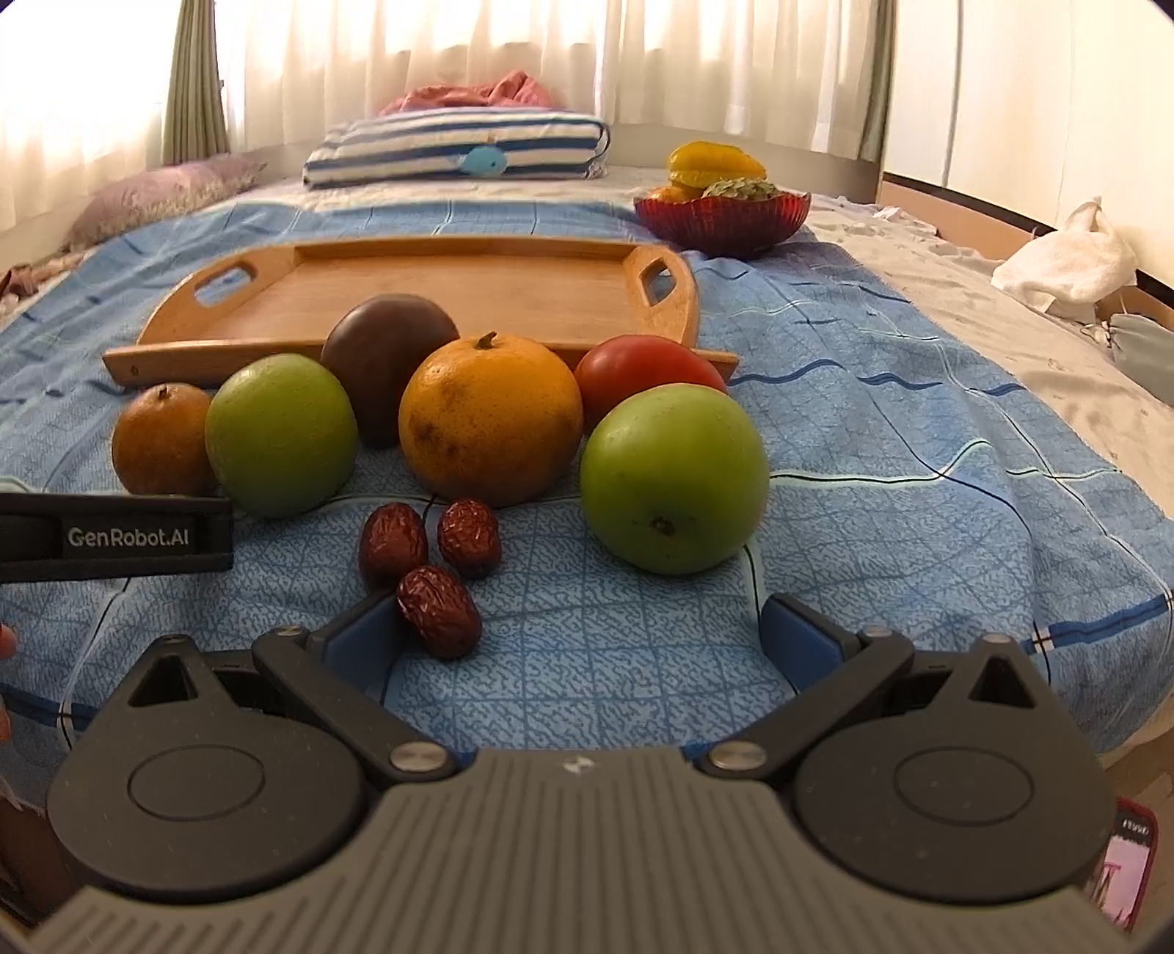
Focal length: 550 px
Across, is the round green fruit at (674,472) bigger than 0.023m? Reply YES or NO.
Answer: YES
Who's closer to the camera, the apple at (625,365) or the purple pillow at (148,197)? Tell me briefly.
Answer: Looks like the apple.
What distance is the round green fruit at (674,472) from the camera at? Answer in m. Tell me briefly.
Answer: Estimated at 0.15m.
